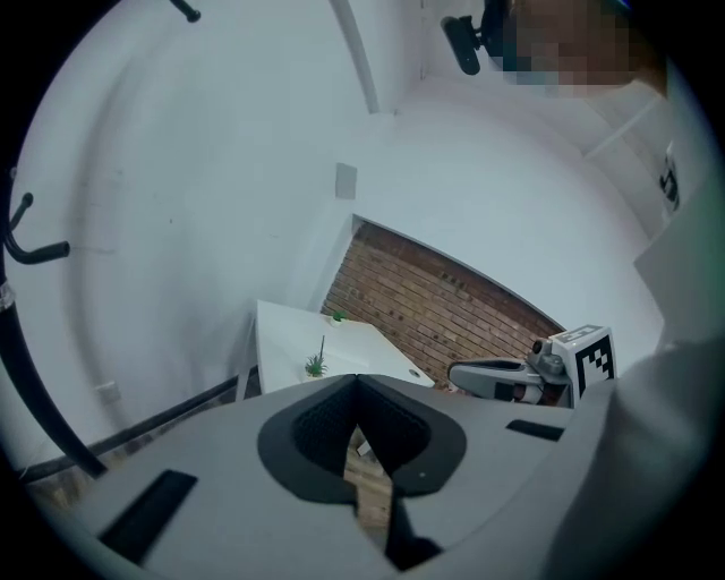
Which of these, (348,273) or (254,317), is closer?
(254,317)

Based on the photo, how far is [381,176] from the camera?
1.057m

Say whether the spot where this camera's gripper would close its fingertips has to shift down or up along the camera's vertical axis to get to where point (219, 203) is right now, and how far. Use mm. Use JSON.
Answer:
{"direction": "up", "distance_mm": 363}

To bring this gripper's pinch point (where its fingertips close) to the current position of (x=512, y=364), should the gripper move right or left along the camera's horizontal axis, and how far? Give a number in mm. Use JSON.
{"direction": "right", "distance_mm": 185}

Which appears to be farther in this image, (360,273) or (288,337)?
(360,273)

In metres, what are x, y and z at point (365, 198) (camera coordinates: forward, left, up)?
(1.094, -0.026, 0.630)

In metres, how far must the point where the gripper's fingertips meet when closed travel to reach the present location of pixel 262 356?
0.492

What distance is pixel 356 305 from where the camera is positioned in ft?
4.231

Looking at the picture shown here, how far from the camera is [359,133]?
877 mm

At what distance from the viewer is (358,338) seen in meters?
0.925

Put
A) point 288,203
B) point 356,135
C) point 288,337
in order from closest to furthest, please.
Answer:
point 288,337 < point 288,203 < point 356,135

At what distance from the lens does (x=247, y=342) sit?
0.848 meters

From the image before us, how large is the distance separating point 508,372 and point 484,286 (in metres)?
1.189

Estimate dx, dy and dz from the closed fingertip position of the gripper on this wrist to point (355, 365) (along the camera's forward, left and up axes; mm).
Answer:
(531, 33, -242)

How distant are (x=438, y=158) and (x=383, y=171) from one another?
0.412 meters

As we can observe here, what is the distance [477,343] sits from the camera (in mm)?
1092

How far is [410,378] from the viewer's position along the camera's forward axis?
75.3 centimetres

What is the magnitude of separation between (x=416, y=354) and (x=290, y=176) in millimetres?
1356

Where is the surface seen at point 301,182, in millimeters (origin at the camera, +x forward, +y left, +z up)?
(771, 306, 553)

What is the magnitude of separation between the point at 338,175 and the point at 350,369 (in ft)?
3.617

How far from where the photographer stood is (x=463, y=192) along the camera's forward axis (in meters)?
0.944

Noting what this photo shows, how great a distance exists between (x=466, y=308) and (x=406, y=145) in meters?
1.266

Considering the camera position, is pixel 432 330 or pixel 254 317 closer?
pixel 254 317

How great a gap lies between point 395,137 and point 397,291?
117.4 centimetres

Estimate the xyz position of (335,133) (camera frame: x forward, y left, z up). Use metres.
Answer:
(0.757, 0.144, 0.886)

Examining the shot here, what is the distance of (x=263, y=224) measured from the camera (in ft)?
2.295

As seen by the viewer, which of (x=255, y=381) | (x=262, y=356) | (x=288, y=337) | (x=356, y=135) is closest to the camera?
(x=262, y=356)
